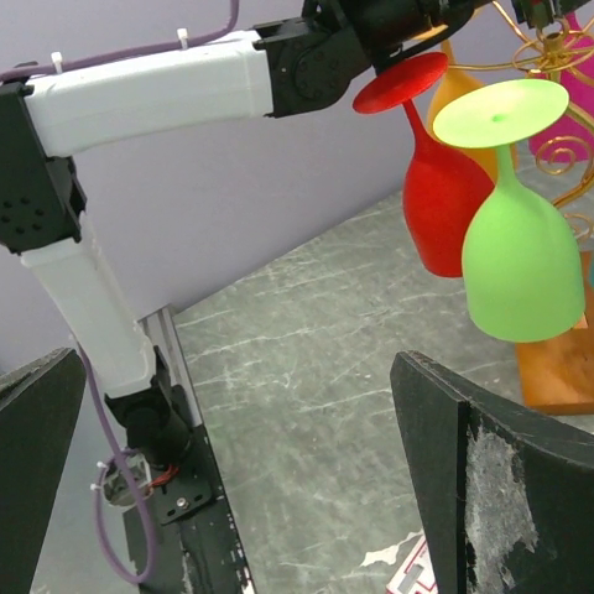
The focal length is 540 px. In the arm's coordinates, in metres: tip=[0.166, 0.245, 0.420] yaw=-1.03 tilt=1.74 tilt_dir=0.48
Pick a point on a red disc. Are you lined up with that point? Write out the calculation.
Red disc: at (406, 81)
Spot straight below the gripper: below the image
Gap right in the image ≈ 0.097 m
Gap up in the image ≈ 0.300 m
Image right, in the arm's axes = (cos(yaw), sin(yaw)) = (cos(-1.03), sin(-1.03)) = (0.515, -0.857)
Image up, in the arm's axes = (-sin(yaw), cos(yaw)) = (0.857, 0.515)
Move = gap right × image right + gap up × image up = 0.097 × (0.515, -0.857) + 0.300 × (0.857, 0.515) = (0.307, 0.071) m
Goal = tip + move = (0.166, 0.245) + (0.307, 0.071) = (0.473, 0.316) m
Length of the move = √(0.307² + 0.071²) = 0.315 m
Lined up (within 0.02 m)? 0.315 ≥ 0.02, so no
